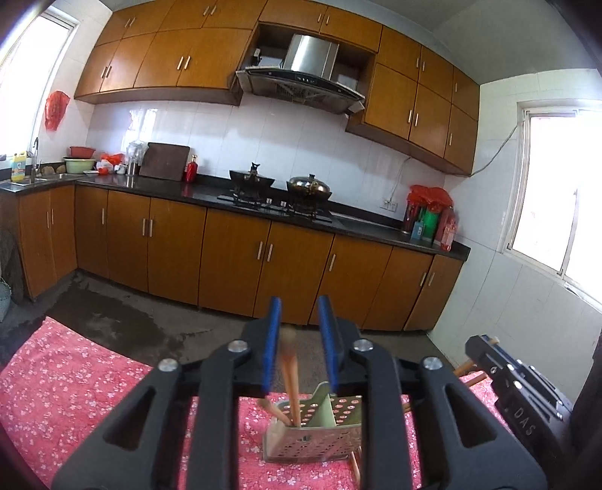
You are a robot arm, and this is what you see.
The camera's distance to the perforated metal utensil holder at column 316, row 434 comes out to 0.18m.
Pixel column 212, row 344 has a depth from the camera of 1.22m.
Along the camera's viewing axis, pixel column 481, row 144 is 1.45m out.
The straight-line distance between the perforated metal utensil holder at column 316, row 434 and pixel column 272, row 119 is 1.93m.
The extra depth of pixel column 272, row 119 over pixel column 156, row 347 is 0.63m.
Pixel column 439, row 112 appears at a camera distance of 1.40m.
